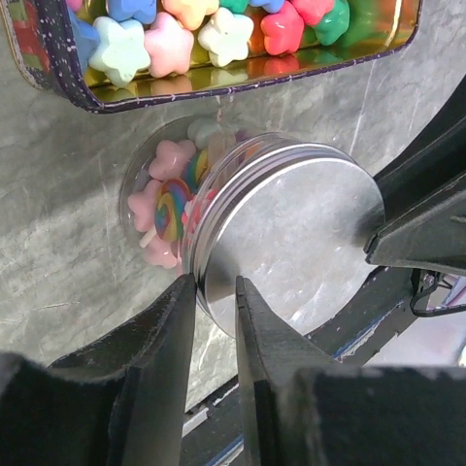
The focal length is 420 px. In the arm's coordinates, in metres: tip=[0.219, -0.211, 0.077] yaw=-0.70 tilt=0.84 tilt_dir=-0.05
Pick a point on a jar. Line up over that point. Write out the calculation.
Jar: at (262, 209)
Spot straight below the gripper: (214, 284)
Error right in the picture ≈ 0.016 m
Error up in the picture ≈ 0.026 m
Picture right, in the arm's axes = (cos(yaw), sin(yaw)) = (cos(-0.70), sin(-0.70)) = (0.765, -0.644)
Picture up, in the arm's axes = (-sin(yaw), cos(yaw)) = (0.644, 0.765)
Move = error right * picture right + error up * picture up = 0.016 * (0.765, -0.644) + 0.026 * (0.644, 0.765) = (0.029, 0.010) m
New position = tip + move = (0.219, -0.211) + (0.029, 0.010) = (0.248, -0.201) m
Distance to move = sqrt(0.029^2 + 0.010^2) = 0.031 m
Lined up already (within 0.02 m)? 0.031 >= 0.02, so no
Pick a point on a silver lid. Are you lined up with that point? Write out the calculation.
Silver lid: at (291, 218)
Spot straight below the gripper: (214, 284)
Error right in the picture ≈ 0.028 m
Error up in the picture ≈ 0.021 m
Picture right, in the arm's axes = (cos(yaw), sin(yaw)) = (cos(-0.70), sin(-0.70)) = (0.765, -0.644)
Picture up, in the arm's axes = (-sin(yaw), cos(yaw)) = (0.644, 0.765)
Move = error right * picture right + error up * picture up = 0.028 * (0.765, -0.644) + 0.021 * (0.644, 0.765) = (0.035, -0.002) m
New position = tip + move = (0.219, -0.211) + (0.035, -0.002) = (0.254, -0.213) m
Distance to move = sqrt(0.035^2 + (-0.002)^2) = 0.035 m
Lined up (within 0.02 m)? 0.035 >= 0.02, so no
